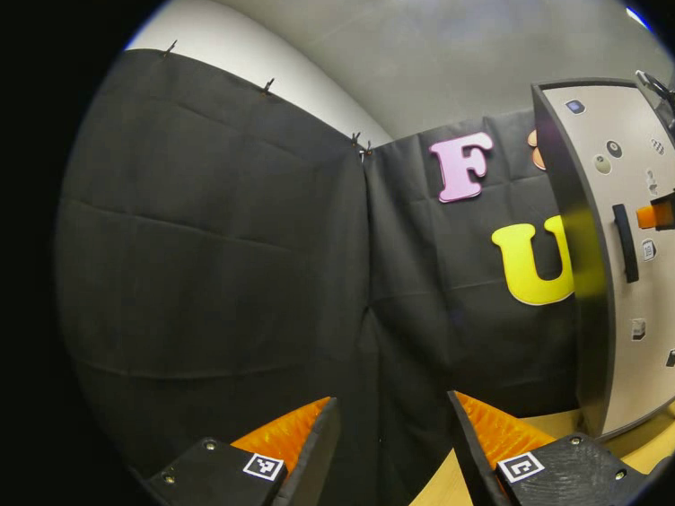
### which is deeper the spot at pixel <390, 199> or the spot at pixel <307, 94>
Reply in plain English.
The farther one is the spot at pixel <307, 94>.

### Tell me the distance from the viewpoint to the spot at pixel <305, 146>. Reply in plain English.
1.23 m from the camera.

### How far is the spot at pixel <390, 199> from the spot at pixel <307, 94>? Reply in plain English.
About 1.39 m apart.

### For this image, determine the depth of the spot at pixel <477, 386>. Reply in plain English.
It's 0.82 m away.

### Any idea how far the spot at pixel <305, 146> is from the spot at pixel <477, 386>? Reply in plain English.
approx 1.33 m

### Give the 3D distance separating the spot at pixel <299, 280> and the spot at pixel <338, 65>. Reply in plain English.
Roughly 2.40 m.

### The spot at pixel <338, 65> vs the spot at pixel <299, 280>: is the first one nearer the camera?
no

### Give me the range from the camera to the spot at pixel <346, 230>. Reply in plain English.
It's about 1.28 m away.

